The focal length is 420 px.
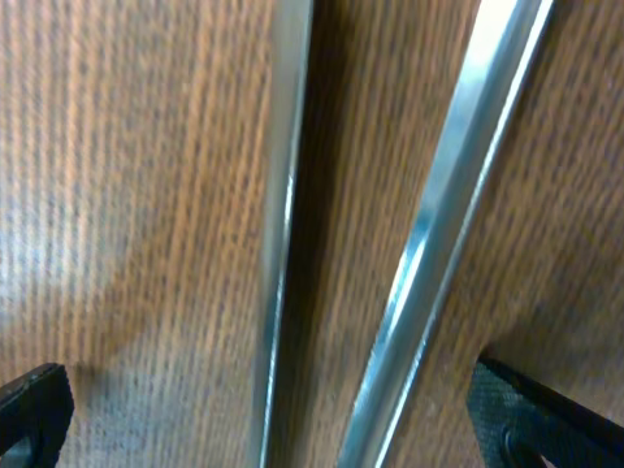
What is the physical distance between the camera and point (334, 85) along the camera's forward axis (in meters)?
0.075

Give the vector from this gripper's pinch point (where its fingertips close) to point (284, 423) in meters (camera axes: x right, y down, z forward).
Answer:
(0.003, 0.013, 0.008)

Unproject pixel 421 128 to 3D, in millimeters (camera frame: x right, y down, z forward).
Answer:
(20, -19, 78)

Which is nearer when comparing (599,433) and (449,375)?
(599,433)

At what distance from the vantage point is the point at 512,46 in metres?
0.074

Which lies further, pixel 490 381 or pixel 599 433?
pixel 490 381

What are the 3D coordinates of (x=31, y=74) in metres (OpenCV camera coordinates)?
(-0.051, -0.029, 0.072)

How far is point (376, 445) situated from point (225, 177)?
7.6cm

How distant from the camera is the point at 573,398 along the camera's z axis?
0.102 metres

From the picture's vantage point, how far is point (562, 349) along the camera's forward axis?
97 mm

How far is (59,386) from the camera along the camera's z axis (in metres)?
0.087

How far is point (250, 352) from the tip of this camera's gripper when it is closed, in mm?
8

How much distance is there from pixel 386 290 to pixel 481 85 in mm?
43

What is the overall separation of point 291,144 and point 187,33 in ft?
0.086

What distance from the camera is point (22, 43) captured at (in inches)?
2.75

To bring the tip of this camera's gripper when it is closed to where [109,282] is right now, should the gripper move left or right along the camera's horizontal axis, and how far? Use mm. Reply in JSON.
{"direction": "left", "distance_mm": 34}

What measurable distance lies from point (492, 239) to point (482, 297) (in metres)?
0.013

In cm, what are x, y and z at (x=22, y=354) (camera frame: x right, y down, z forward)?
(-6.8, 2.9, 9.3)

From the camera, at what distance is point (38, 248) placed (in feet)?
0.275

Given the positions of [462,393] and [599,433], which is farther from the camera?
[462,393]

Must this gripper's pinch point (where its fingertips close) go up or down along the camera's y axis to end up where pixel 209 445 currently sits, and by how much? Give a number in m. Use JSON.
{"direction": "down", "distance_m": 0.020}

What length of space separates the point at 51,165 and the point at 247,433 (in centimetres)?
7.7

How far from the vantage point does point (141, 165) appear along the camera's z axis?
79mm

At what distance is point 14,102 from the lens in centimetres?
7.3
